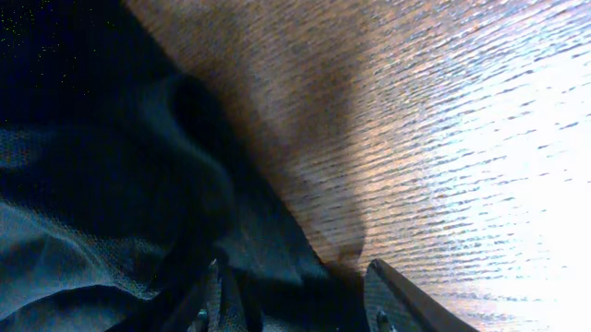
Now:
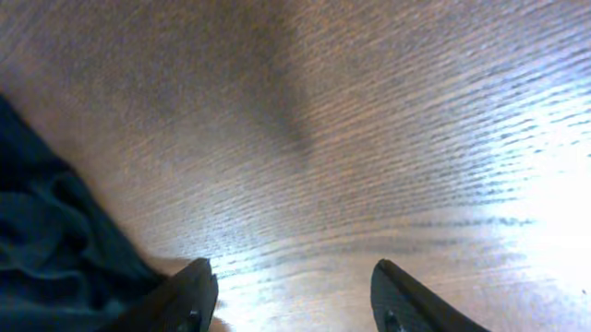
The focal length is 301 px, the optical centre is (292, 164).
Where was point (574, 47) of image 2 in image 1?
out of view
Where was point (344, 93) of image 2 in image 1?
[371, 134]
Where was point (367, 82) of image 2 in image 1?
[406, 121]
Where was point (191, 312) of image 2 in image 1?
on the gripper
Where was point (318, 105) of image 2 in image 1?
[333, 148]
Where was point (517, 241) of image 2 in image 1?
out of view
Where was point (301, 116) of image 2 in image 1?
[309, 160]
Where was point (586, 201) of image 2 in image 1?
out of view
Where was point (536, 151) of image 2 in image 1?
out of view
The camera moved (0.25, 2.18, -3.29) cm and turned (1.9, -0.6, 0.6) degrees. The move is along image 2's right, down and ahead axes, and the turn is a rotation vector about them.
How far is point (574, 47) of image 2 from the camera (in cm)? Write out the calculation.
In image 1: out of view, so can't triangulate
Depth ≈ 9.3 cm
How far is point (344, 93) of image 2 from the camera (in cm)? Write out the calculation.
In image 1: (371, 134)
Lens distortion: small
With the camera's turn undone = (371, 134) rotated by (-1.9, 0.6, -0.6) degrees = (374, 143)
Parallax in y = 143 - 93 = 50 px
Pixels from centre = 143 - 164 = -21 px
Depth = (focal length · move down - pixels from centre · move ahead) / parallax = (301 · 2.18 - (-21) · (-3.29)) / 50 = (656.18 - 69.09) / 50 = 587.09 / 50 = 11.7 cm
